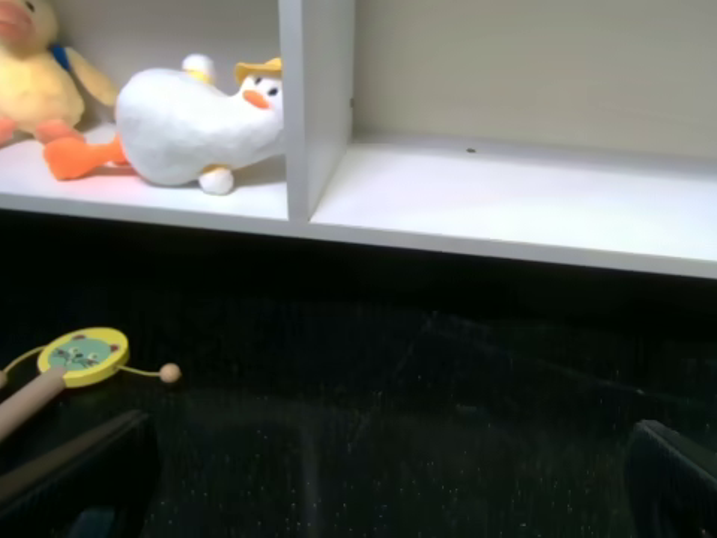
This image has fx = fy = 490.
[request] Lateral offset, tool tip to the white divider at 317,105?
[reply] left by 5.2 centimetres
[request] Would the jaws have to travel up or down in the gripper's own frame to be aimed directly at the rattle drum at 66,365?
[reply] down
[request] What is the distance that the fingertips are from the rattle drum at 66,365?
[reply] approx. 28.4 centimetres
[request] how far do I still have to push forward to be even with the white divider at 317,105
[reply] approx. 24.8 centimetres
